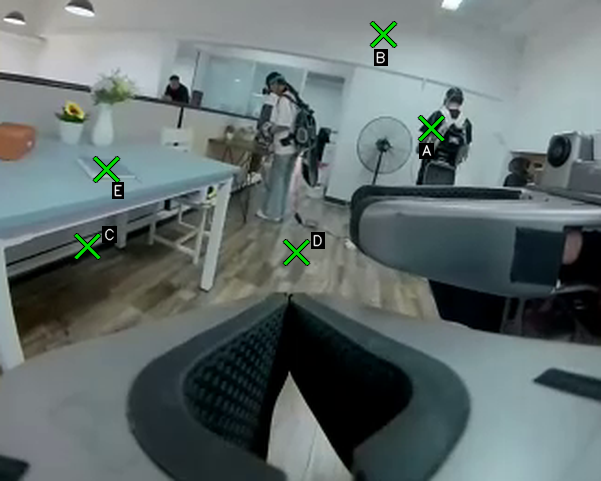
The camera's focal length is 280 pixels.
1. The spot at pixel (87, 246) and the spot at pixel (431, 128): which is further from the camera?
spot at pixel (431, 128)
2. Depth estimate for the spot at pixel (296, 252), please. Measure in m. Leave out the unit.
2.44
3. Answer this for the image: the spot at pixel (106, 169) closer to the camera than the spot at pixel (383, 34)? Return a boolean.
true
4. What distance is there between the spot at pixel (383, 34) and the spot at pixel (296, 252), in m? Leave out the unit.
3.32
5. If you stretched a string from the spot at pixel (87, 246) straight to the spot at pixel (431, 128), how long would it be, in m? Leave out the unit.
2.83
